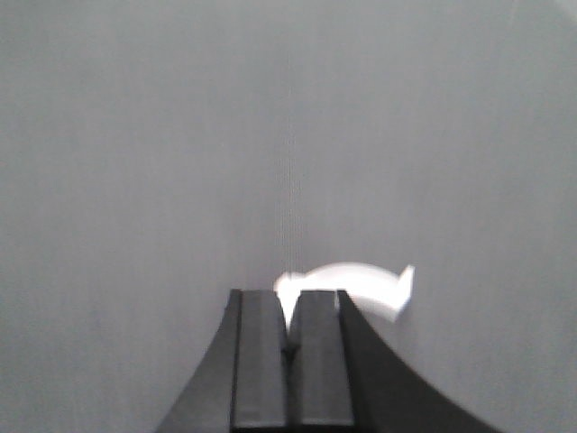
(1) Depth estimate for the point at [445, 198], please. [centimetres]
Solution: approx. 43.2 cm
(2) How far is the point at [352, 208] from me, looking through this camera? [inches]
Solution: approx. 16.4 in
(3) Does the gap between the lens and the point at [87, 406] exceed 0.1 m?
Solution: yes
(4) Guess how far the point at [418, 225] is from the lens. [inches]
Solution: approx. 16.1 in
